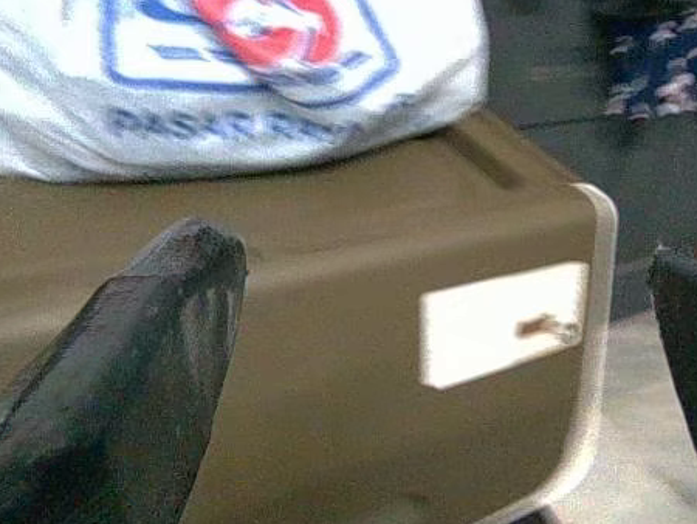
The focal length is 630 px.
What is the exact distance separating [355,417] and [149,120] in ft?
0.581

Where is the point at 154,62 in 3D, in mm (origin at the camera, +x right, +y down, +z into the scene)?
(-94, -97, 306)

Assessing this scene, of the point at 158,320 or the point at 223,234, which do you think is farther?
the point at 223,234

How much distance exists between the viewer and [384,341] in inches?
11.70

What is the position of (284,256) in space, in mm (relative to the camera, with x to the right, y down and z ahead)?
(-27, -3, 276)

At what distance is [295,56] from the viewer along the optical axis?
0.998ft

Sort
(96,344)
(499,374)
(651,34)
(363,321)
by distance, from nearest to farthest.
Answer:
(96,344) < (363,321) < (499,374) < (651,34)

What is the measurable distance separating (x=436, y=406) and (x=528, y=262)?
0.088 m

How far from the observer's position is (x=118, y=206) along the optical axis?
327 millimetres

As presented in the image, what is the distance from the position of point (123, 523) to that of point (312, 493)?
0.255 metres

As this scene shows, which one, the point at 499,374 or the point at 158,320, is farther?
the point at 499,374

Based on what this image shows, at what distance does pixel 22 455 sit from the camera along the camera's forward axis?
0.057 m

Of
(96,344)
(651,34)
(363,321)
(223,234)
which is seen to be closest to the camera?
(96,344)

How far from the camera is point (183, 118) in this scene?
32.0cm

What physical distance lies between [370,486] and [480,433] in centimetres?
6.9

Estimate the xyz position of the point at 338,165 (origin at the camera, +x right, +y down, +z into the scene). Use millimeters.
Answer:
(-6, -59, 378)

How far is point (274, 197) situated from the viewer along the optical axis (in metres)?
0.343

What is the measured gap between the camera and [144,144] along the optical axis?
1.060 feet

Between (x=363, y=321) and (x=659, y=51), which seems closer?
(x=363, y=321)

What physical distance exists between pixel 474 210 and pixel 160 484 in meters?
0.274

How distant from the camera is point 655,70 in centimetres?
80.4

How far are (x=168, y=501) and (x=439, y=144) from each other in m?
0.353

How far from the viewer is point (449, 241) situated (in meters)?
0.301
